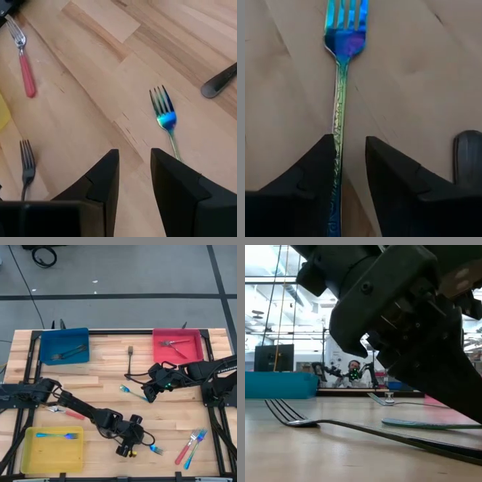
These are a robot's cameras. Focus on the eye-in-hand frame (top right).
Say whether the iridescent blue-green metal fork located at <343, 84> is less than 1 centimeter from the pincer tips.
No
